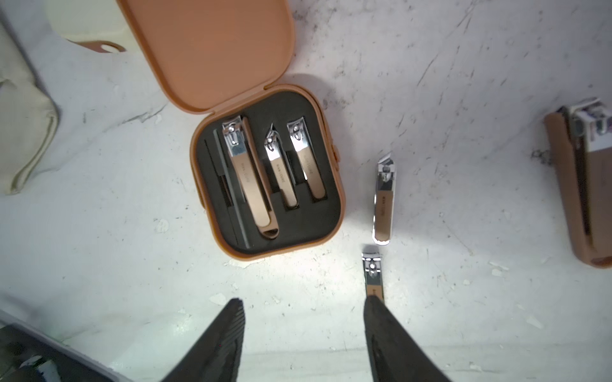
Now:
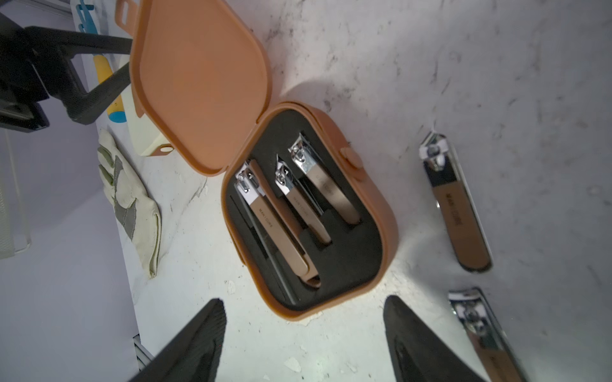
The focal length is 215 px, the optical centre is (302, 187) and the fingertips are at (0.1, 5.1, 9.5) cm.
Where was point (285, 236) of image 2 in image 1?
[258, 193]
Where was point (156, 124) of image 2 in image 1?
[132, 28]
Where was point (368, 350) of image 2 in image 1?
[294, 287]
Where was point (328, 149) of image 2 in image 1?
[324, 140]
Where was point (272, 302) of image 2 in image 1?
[223, 244]
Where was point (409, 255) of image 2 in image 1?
[345, 227]
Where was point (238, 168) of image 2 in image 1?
[225, 118]
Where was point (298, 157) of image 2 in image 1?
[296, 135]
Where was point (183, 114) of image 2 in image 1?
[172, 33]
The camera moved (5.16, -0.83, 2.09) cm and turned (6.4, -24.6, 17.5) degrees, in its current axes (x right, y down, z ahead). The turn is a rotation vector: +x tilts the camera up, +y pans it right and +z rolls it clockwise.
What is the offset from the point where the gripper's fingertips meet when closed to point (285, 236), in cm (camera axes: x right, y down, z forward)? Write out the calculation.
In image 1: (258, 193)
Lens distortion: small
Without the rotation = (258, 193) rotated by (-6.4, 24.6, -17.5) degrees = (358, 216)
Shift in x = 358 − 285 = 73 px
Pixels from centre = 358 − 302 = 56 px
Depth = (focal length × move right − pixels from centre × move ahead) / shift = (215 × 5.16 − 56 × 2.09) / 73 = (1109.4 − 117.04) / 73 = 992.36 / 73 = 13.6 cm
Right of the camera ≈ -1.0 cm
Down from the camera ≈ 2.9 cm
Offset = (right, down, depth) − fingertips = (-1.0, 2.9, 13.6) − (0.1, 5.1, 9.5) = (-1.1, -2.2, 4.1) cm
Is that point where the fingertips would close? no
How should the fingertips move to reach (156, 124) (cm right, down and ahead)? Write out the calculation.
In image 1: (132, 28)
Lens distortion: small
Without the rotation = (132, 28) rotated by (-6.4, 24.6, -17.5) degrees = (229, 121)
Shift in x = 229 − 156 = 73 px
Pixels from centre = 229 − 302 = -73 px
Depth = (focal length × move right − pixels from centre × move ahead) / shift = (215 × 5.16 − (-73) × 2.09) / 73 = (1109.4 − (-152.57)) / 73 = 1261.97 / 73 = 17.3 cm
Right of the camera ≈ -11.7 cm
Down from the camera ≈ -4.7 cm
Offset = (right, down, depth) − fingertips = (-11.7, -4.7, 17.3) − (0.1, 5.1, 9.5) = (-11.8, -9.8, 7.8) cm
Is that point where the fingertips would close? no
